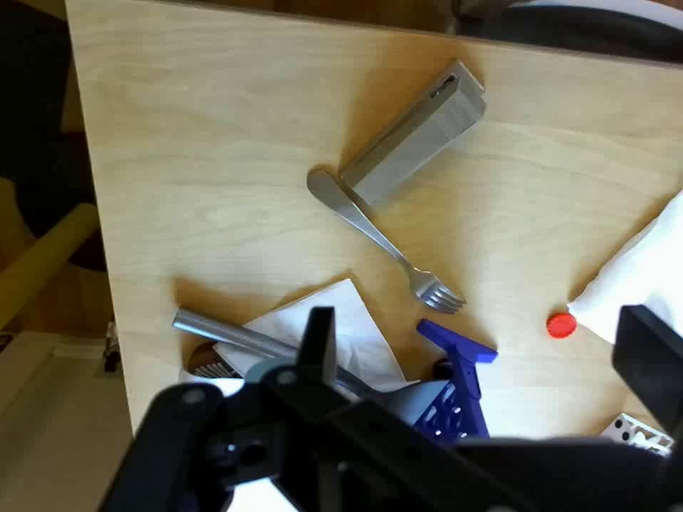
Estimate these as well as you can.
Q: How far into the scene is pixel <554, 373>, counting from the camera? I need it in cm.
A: about 58.5 cm
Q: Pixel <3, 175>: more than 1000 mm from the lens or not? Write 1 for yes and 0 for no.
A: 1
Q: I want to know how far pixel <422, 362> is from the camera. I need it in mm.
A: about 580 mm
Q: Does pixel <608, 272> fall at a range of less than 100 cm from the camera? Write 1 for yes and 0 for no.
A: 1
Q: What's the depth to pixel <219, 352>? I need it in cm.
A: about 55.1 cm
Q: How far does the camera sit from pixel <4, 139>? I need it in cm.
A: about 129.5 cm
